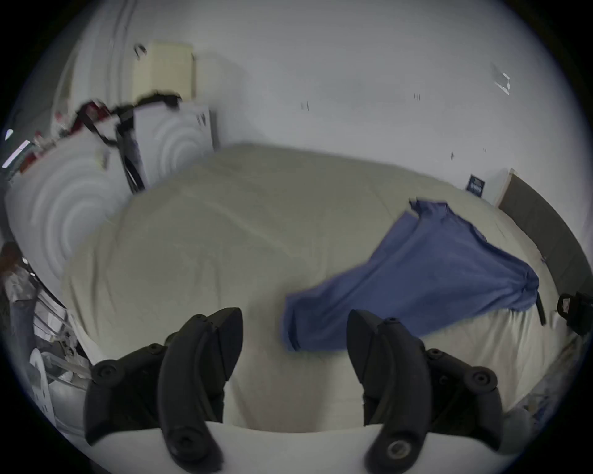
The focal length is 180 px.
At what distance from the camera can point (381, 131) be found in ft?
2.661

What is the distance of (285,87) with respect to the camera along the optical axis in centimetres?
77.4

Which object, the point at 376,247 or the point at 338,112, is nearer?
the point at 376,247

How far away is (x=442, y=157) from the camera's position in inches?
30.32

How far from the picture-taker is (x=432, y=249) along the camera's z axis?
0.293 m

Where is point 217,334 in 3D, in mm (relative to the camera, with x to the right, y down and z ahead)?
(-41, 49, 75)

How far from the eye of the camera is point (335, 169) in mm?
630

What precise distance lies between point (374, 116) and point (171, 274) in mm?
1117

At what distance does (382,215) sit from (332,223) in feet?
0.480

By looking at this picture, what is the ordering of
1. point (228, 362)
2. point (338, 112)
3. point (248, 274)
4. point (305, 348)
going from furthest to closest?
1. point (338, 112)
2. point (248, 274)
3. point (305, 348)
4. point (228, 362)

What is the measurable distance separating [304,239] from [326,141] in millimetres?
869

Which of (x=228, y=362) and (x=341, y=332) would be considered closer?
(x=228, y=362)

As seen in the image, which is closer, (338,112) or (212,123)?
(338,112)

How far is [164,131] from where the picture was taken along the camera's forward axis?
1.870 ft

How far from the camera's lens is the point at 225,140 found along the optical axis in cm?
106.4

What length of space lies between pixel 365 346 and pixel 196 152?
1.144 meters

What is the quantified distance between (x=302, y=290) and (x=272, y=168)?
0.487 metres

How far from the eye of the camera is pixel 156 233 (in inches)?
11.87

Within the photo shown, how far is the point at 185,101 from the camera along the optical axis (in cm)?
61.6

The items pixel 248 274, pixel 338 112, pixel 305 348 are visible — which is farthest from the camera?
pixel 338 112

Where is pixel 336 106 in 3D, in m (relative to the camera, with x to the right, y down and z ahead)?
(0.220, -0.738, 0.790)

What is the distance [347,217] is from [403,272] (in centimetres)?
17.1

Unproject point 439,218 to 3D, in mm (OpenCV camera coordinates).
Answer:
(394, -53, 379)
